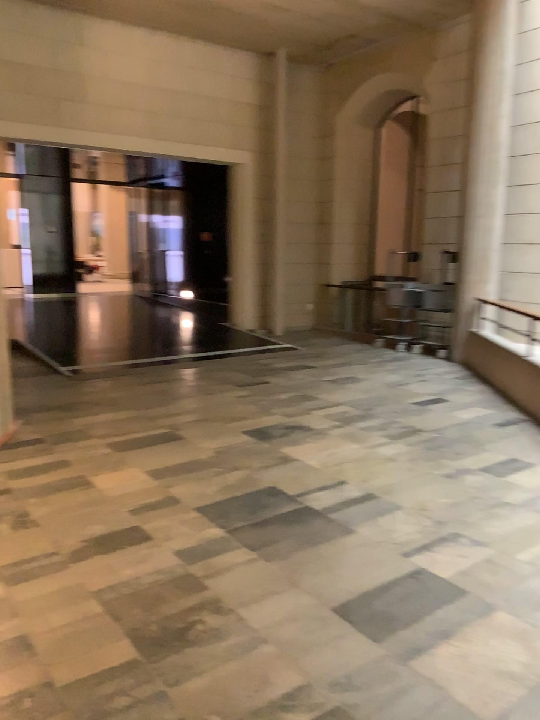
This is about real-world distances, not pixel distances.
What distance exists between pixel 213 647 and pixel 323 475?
1.88 meters

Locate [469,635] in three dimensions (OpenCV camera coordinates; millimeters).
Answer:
(790, 1105, 2389)

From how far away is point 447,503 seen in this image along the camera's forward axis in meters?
3.63

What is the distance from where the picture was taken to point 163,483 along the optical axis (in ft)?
12.8

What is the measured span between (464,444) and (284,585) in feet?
8.04

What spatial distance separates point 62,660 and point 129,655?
0.81 ft

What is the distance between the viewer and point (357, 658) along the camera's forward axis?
225 cm

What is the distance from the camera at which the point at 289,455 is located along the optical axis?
445 cm

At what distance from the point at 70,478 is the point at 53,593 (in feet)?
4.47

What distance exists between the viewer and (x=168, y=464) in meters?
4.25

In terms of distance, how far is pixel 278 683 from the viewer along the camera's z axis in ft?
6.95

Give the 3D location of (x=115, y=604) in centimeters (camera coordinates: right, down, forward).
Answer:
(-67, 106, 258)

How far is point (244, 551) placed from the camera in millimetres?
3045

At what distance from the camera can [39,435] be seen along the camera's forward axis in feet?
15.6

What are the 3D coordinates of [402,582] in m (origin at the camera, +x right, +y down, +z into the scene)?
(0.60, 1.03, 2.76)

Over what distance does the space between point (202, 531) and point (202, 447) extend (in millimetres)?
1391

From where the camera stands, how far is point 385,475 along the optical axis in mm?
4066
